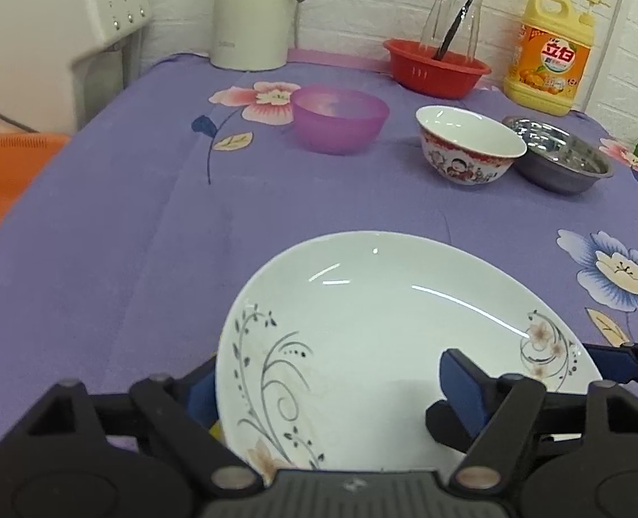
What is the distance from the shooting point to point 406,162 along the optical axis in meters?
0.403

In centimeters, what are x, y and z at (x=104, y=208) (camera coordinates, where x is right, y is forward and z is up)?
(-16.5, 28.9, 3.7)

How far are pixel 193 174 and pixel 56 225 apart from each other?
0.409 feet

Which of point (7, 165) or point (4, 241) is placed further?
point (7, 165)

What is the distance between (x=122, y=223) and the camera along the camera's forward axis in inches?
11.02

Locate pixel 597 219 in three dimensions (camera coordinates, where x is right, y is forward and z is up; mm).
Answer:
(296, 374, 42)

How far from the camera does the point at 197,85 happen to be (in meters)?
0.523

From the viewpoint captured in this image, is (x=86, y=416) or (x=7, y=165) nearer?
(x=86, y=416)

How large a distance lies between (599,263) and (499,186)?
13.1 centimetres

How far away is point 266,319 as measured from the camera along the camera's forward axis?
0.513 ft

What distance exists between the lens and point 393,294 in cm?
19.0

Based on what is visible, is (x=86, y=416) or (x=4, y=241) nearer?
(x=86, y=416)

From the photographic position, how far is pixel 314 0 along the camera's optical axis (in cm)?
65.3

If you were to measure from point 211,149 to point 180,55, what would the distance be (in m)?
0.409

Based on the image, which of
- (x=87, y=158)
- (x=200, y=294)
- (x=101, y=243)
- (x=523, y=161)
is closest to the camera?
(x=200, y=294)

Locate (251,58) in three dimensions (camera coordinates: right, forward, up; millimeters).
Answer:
(-112, 595, 312)

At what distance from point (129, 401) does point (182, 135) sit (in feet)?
1.164

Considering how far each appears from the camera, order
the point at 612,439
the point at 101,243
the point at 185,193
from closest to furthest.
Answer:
the point at 612,439 → the point at 101,243 → the point at 185,193

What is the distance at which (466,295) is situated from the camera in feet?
0.635

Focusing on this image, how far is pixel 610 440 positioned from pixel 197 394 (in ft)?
0.337

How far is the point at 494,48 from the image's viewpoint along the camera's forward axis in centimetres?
70.6

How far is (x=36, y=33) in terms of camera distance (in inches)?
17.17

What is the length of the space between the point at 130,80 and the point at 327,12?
1.327 ft
